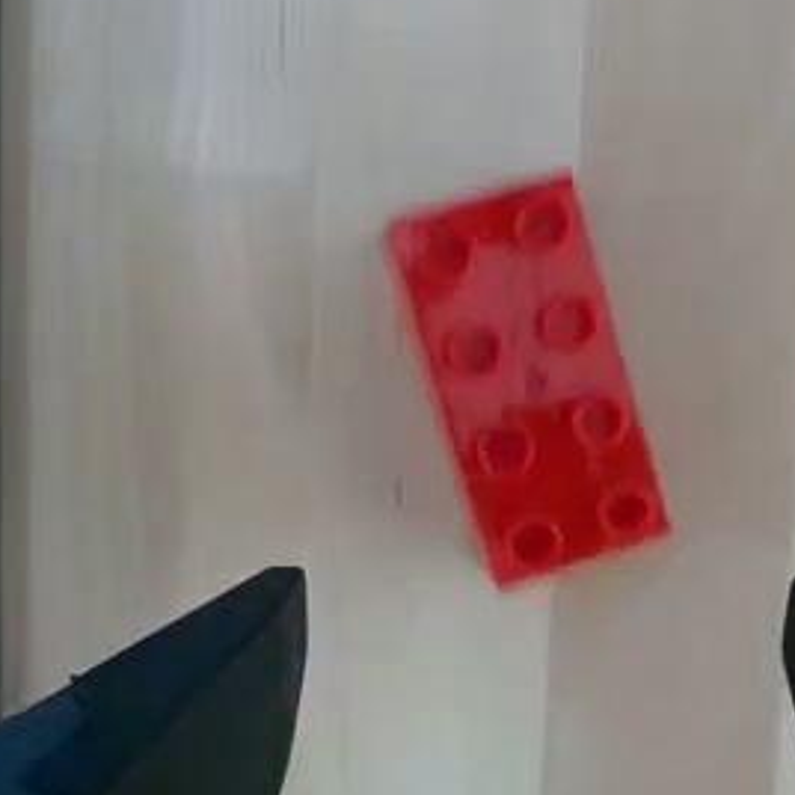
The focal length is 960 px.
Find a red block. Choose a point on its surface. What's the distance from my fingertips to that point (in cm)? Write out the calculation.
Where the fingertips would meet: at (551, 618), depth ~ 11.0 cm
Red block: at (496, 271), depth ~ 15.6 cm
Ahead = object depth - fingertip depth = 15.6 - 11.0 = 4.6 cm
Right of the fingertips ~ -0.5 cm
Down from the fingertips ~ -4.8 cm
Distance = sqrt(ahead**2 + right**2 + down**2) = sqrt(4.6**2 + (-0.5)**2 + (-4.8)**2) = 6.7 cm
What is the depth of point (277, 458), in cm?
17.2
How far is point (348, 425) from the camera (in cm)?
17.3
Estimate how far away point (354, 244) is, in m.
0.169
